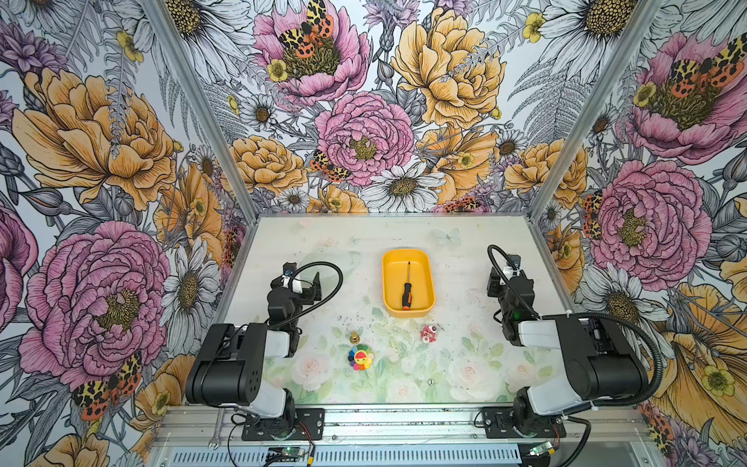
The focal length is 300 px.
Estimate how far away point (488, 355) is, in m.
0.873
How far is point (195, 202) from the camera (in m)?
0.899
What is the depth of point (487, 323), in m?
0.932
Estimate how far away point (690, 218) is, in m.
0.648
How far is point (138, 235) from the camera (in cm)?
68.7
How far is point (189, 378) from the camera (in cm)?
44.6
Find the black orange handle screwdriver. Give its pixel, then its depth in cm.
(407, 300), 95.1 cm
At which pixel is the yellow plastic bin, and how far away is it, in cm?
(400, 265), 108.2 cm
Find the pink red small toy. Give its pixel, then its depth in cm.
(428, 333), 86.4 cm
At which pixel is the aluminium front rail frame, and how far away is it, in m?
(202, 434), 0.745 m
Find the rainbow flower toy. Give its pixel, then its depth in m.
(360, 356), 0.851 m
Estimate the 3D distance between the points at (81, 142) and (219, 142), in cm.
45.1
